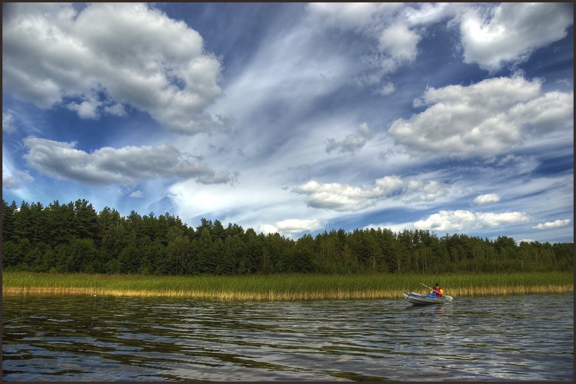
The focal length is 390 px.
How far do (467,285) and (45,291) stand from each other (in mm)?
48578

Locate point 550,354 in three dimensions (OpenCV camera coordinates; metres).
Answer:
(8.92, 5.53, 13.14)

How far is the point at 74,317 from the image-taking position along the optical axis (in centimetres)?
2345

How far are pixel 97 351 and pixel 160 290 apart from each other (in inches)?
1233

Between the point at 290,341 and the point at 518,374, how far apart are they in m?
8.02

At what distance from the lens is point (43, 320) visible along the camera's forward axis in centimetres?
2152

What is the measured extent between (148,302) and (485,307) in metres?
28.0

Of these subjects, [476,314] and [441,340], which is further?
[476,314]

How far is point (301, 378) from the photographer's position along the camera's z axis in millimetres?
10164

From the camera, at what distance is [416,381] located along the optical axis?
9.91m

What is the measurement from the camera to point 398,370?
1095cm

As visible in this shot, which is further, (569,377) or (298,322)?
(298,322)

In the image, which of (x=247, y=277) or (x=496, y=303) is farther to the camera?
(x=247, y=277)

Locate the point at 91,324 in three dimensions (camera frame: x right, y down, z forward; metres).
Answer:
(-10.37, 6.98, 20.39)

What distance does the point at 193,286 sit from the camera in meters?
41.5

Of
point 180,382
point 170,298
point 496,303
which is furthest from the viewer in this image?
point 170,298

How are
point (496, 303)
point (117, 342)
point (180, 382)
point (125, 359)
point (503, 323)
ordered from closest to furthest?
point (180, 382) → point (125, 359) → point (117, 342) → point (503, 323) → point (496, 303)

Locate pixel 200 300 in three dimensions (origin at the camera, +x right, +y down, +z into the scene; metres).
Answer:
(-8.52, 10.58, 37.62)

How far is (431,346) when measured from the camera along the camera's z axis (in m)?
14.8

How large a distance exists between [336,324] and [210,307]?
524 inches

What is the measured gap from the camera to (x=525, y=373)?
35.5 feet

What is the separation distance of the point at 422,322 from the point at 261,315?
9.61 metres

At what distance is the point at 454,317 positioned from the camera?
77.8 ft
